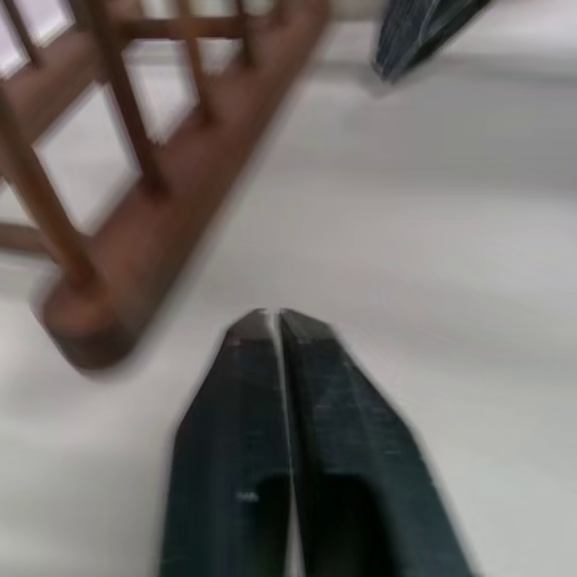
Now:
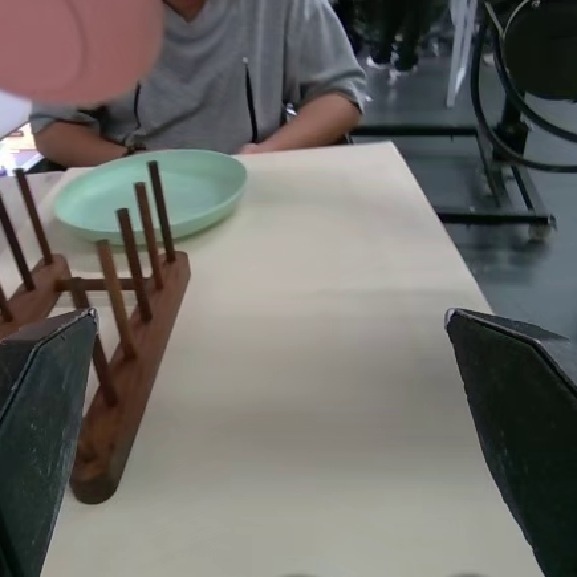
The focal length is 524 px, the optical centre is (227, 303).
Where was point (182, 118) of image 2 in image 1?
out of view
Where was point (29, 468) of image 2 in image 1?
on the gripper
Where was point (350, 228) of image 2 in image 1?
out of view
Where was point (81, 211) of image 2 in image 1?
out of view
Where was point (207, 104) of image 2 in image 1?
out of view
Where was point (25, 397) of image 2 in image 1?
on the gripper
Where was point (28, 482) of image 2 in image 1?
on the gripper
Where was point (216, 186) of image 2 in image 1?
out of view
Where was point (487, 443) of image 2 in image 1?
on the gripper
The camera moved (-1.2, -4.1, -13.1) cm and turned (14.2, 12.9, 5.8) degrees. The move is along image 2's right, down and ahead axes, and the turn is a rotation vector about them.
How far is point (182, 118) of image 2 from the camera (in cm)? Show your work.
Same point in image 1: out of view, so can't triangulate
Estimated depth ≈ 93.1 cm
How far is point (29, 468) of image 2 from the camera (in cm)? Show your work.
Same point in image 1: it moves with the camera, so can't triangulate
Estimated depth ≈ 7.1 cm
